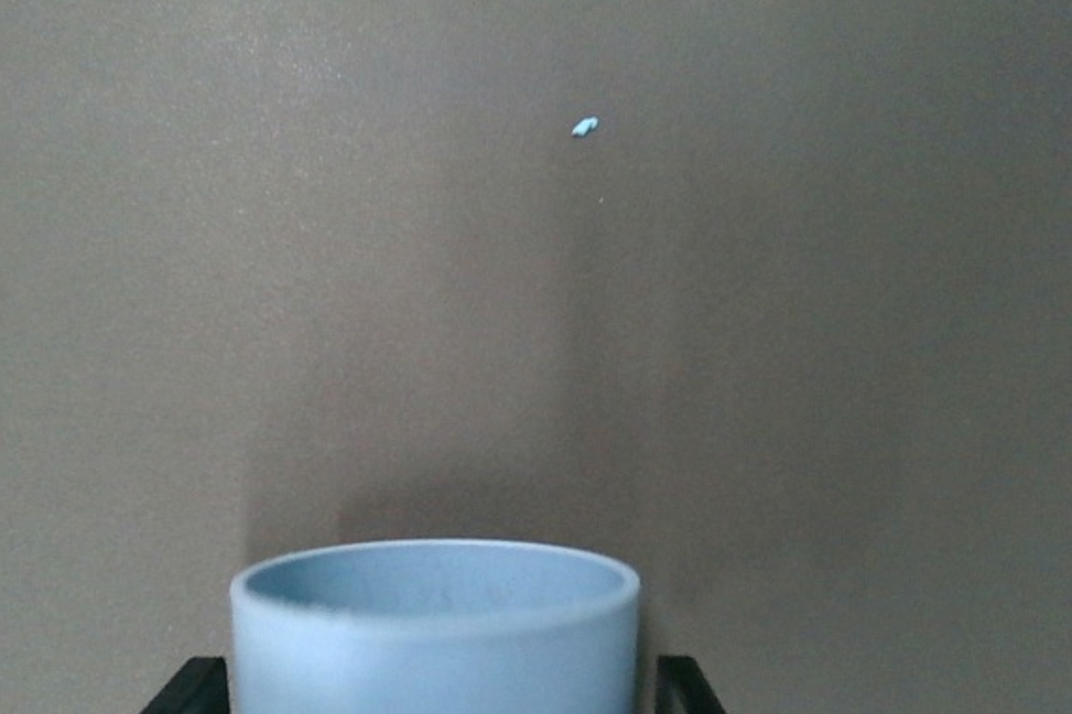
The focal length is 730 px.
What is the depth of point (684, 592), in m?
0.181
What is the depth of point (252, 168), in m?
0.191
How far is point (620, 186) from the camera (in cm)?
19.2
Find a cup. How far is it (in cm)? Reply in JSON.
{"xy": [436, 686], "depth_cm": 12.1}
